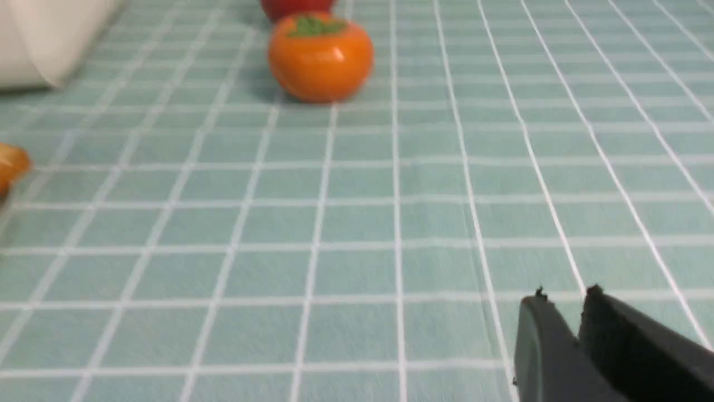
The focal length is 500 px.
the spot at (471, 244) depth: 29.4 cm.
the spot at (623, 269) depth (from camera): 27.7 cm.
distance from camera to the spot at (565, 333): 9.2 cm.
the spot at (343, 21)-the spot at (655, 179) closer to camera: The spot at (655, 179).
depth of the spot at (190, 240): 30.1 cm.
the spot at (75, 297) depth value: 27.1 cm.
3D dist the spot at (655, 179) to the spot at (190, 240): 29.9 cm.
